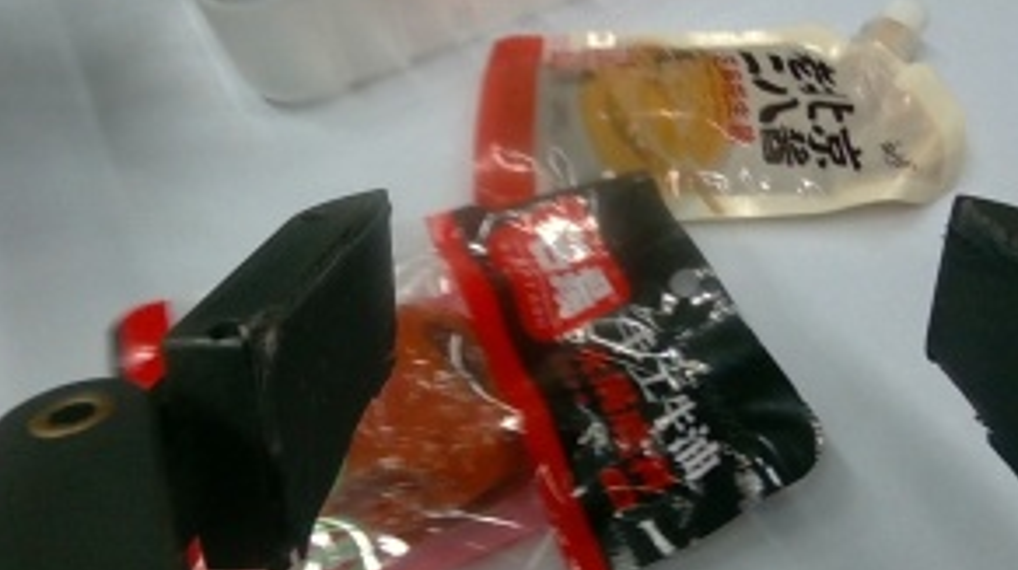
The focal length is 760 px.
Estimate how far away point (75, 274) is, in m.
0.237
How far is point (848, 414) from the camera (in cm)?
20.0
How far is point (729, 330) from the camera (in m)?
0.195
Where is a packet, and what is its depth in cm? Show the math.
Pixel: (781, 124)
Endpoints: (479, 142), (952, 98)
Size in pixels = sqrt((952 - 479)^2 + (142 - 98)^2) = 475 px
Physical size: about 16.2 cm
Depth = focal length * physical size / size in pixels = 760 * 16.2 / 475 = 25.9 cm
